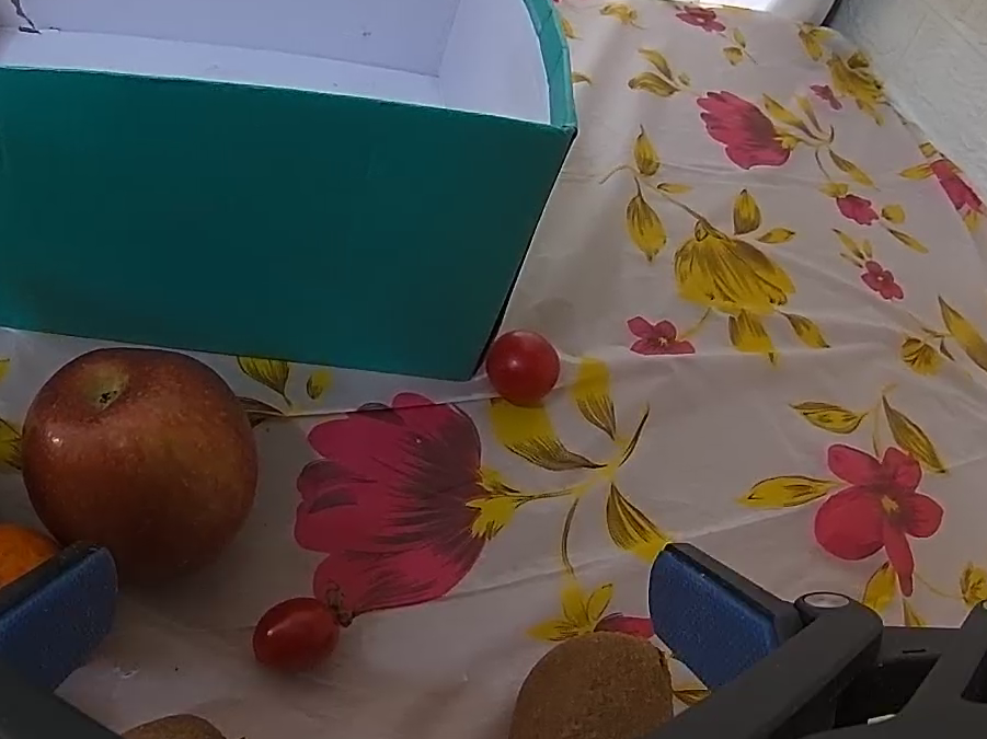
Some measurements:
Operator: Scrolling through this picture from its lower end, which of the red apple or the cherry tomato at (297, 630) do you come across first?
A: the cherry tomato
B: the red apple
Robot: A
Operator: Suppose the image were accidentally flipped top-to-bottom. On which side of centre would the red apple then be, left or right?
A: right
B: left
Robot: B
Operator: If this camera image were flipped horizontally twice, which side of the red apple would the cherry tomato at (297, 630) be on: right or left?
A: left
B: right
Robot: B
